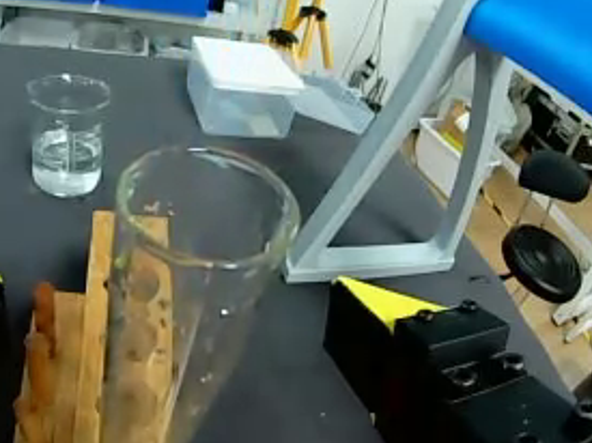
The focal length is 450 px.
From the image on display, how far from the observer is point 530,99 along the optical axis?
2853 mm

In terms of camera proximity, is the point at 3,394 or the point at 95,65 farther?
the point at 95,65

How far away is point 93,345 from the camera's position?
0.16 meters

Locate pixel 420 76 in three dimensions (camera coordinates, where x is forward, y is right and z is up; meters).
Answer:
(0.260, 0.079, 0.083)

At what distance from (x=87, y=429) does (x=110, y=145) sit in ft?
1.07

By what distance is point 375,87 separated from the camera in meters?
2.69

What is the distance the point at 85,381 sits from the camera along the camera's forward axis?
145mm

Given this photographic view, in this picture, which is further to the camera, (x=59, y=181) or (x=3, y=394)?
(x=59, y=181)

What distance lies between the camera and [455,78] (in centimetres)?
280.3

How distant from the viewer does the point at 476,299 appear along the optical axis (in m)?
0.38

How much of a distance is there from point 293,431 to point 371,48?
258.0 cm

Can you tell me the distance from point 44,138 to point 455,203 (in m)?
0.33

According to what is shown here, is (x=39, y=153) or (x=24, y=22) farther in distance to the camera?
(x=24, y=22)

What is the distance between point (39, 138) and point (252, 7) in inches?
68.82

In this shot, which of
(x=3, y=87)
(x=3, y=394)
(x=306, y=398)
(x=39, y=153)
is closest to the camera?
(x=3, y=394)

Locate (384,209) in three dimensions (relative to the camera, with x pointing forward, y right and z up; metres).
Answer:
(0.454, 0.089, 0.009)

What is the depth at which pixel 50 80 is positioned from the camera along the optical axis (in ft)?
1.00

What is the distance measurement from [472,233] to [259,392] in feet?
6.29

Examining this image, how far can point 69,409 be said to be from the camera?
196 millimetres

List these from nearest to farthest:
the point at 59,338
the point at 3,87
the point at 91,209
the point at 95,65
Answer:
1. the point at 59,338
2. the point at 91,209
3. the point at 3,87
4. the point at 95,65

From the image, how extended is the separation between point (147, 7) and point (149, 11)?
0.88 inches

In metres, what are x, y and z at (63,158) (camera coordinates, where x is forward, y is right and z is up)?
(0.303, -0.171, 0.044)

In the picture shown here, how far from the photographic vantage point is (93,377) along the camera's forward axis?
5.82 inches
